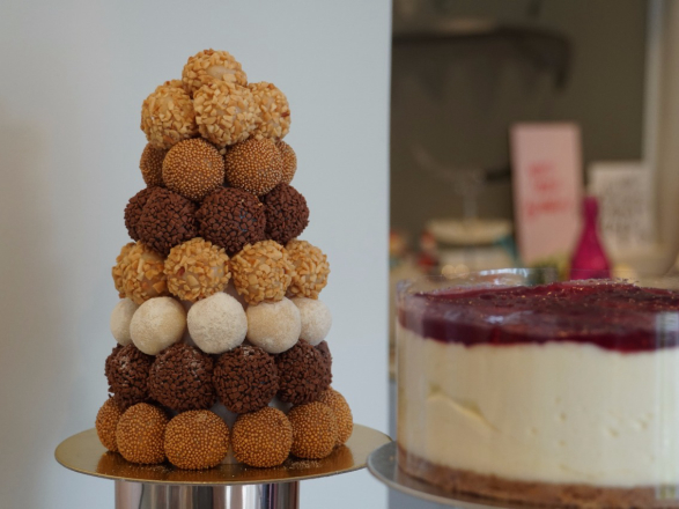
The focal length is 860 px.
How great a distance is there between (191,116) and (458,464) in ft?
1.06

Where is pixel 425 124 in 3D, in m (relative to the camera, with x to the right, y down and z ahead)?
(0.31, -0.47, 3.08)

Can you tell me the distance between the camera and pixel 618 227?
3543 mm

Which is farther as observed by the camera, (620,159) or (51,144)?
(620,159)

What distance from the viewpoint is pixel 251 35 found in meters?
0.96

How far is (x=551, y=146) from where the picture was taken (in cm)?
330

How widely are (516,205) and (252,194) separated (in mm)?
2674

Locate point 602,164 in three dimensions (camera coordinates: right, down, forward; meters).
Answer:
(1.08, -0.37, 3.53)

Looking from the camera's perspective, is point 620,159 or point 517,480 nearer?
point 517,480

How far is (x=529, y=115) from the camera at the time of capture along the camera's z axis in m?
3.30

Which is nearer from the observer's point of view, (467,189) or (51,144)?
(51,144)

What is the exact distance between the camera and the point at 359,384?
1.07m

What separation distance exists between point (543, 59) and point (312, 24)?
98.6 inches

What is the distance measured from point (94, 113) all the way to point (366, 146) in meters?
0.35

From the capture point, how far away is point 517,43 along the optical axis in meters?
3.26

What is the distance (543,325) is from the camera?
0.49 meters

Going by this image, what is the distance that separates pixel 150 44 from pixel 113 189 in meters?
0.15

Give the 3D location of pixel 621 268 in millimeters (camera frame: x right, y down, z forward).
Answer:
(953, 49, 2908)

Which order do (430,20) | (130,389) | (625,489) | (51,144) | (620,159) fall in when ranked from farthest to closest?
(620,159), (430,20), (51,144), (130,389), (625,489)

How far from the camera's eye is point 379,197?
3.52 ft

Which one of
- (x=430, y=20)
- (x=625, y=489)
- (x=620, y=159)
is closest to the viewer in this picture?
(x=625, y=489)

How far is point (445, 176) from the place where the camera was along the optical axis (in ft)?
10.2

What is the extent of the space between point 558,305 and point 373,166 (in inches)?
22.4
